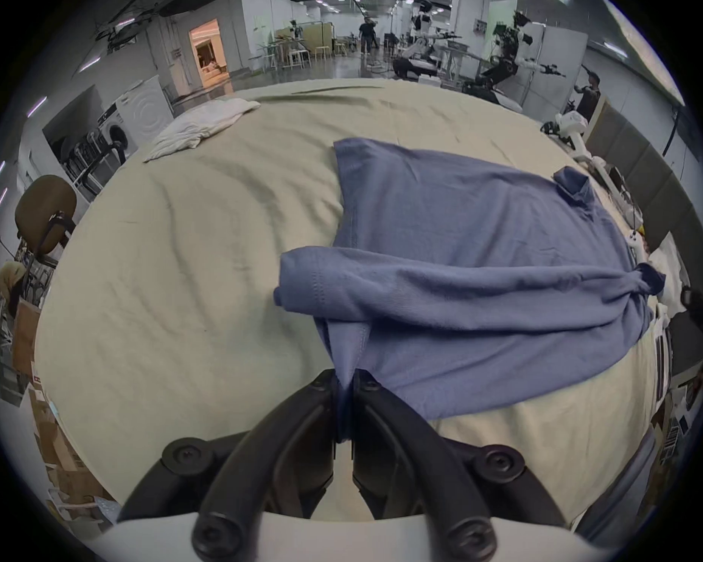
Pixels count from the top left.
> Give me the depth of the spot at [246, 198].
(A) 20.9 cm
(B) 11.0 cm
A
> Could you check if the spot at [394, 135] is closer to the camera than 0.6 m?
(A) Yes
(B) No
A
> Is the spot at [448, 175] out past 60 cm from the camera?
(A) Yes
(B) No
B
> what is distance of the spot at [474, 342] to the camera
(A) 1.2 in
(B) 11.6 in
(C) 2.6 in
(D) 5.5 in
D
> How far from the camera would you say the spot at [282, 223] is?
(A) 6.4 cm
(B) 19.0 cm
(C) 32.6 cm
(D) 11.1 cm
B
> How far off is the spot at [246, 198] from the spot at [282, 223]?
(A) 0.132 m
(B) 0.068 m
B
